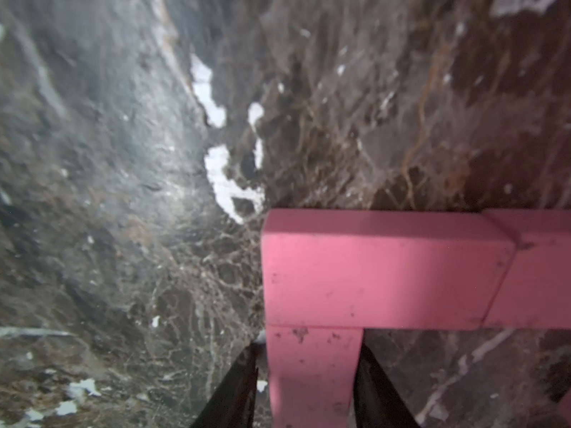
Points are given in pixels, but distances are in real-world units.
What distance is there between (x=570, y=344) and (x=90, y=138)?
0.562 ft

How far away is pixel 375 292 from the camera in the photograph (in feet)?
0.199

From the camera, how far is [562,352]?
0.084 m

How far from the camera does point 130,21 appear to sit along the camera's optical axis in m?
0.056

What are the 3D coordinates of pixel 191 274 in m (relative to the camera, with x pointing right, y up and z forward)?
(-0.031, -0.019, 0.083)

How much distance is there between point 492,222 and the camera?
0.193ft

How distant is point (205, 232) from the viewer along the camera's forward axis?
7.6 centimetres

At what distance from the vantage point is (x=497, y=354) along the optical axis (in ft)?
0.284

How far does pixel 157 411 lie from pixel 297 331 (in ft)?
0.331

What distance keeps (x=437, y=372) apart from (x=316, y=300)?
0.241 feet

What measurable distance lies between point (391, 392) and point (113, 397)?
126mm

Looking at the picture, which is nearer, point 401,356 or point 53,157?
point 53,157

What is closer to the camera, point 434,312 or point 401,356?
point 434,312

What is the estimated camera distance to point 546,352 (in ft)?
0.276

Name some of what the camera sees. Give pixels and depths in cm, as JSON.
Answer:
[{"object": "pink block", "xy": [315, 370], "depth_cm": 7.6}]

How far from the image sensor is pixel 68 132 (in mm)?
67

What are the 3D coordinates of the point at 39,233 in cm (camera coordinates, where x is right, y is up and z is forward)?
(-7.7, -0.6, 8.2)
